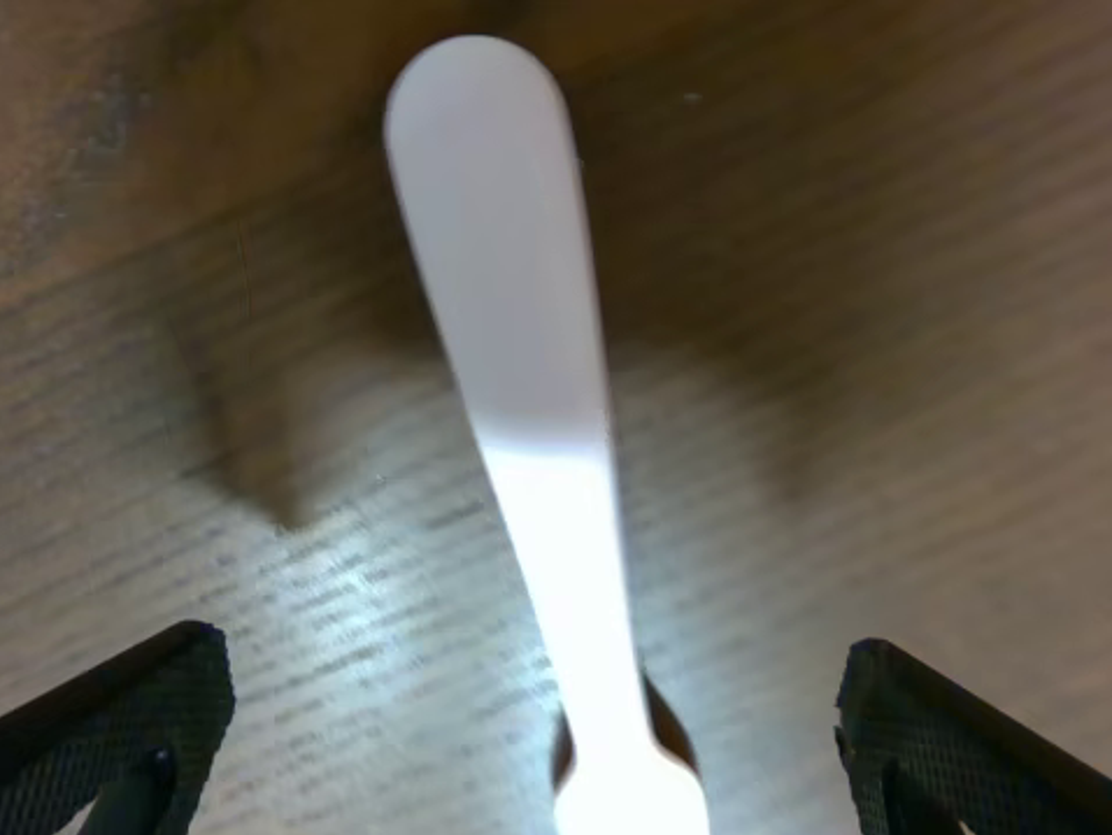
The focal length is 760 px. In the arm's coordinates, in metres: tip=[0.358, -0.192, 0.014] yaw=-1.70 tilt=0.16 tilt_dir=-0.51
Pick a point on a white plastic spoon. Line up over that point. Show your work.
White plastic spoon: pixel (485, 175)
Going straight down, the gripper lands at: (519, 599)
Offset right in the picture ≈ -0.004 m
Offset up in the picture ≈ 0.062 m
Picture right, in the arm's axes = (cos(yaw), sin(yaw)) = (cos(-1.70), sin(-1.70)) = (-0.129, -0.992)
Picture up, in the arm's axes = (-sin(yaw), cos(yaw)) = (0.992, -0.129)
Move = offset right × picture right + offset up × picture up = -0.004 × (-0.129, -0.992) + 0.062 × (0.992, -0.129) = (0.062, -0.004) m
Target = tip + move = (0.358, -0.192) + (0.062, -0.004) = (0.420, -0.196) m
Distance to move = √(0.062² + (-0.004)²) = 0.062 m
Lined up before moving (within 0.02 m)? 0.062 ≥ 0.02, so no
